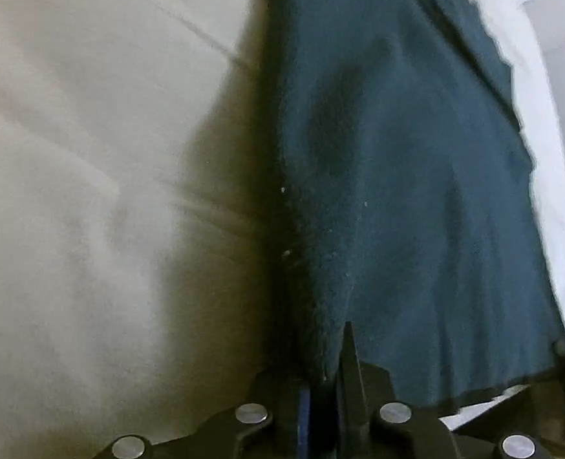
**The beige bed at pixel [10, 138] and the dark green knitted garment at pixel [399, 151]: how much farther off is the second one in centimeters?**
About 11.6 centimeters further away.

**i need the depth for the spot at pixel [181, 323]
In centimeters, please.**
11.2 centimeters, roughly.

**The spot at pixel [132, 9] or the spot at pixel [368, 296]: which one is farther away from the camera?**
The spot at pixel [368, 296] is further.

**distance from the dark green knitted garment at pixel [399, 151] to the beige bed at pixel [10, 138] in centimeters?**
Straight line: 17.7 centimeters.

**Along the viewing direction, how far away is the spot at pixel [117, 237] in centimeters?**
Estimated at 10.3 centimeters.

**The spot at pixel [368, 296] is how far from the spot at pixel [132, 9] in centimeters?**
About 14.1 centimeters apart.

